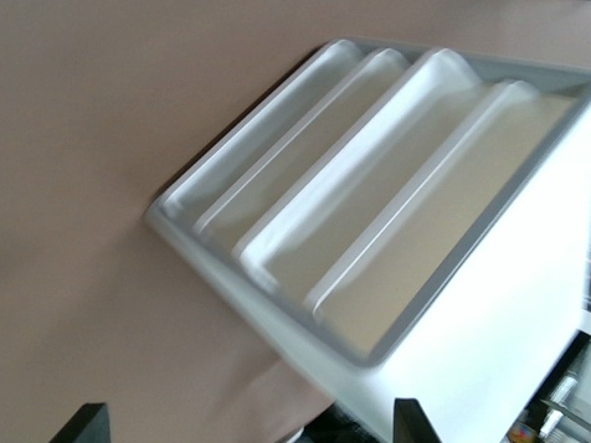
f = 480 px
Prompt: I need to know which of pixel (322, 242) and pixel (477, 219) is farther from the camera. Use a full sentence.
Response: Of the pair pixel (322, 242) and pixel (477, 219), the one farther out is pixel (322, 242).

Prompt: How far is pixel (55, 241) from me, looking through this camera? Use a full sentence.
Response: Relative to the camera, pixel (55, 241) sits at a depth of 41.2 centimeters.

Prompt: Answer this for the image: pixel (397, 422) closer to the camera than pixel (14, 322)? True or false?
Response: true

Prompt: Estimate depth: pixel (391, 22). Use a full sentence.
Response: Pixel (391, 22) has a depth from the camera of 59.7 centimeters.

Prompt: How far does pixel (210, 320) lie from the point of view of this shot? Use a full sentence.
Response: Relative to the camera, pixel (210, 320) sits at a depth of 57.4 centimeters.

